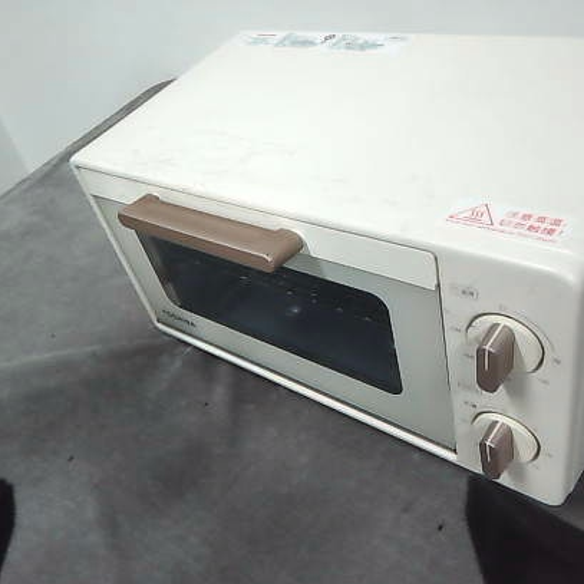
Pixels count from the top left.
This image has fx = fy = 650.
In the left-right direction, how far is the handle from the fingers? Reply in plain English.
=> From here, 1 millimetre to the left.
What's the remaining forward stroke to the handle? Reply in plain English.
=> About 262 millimetres.
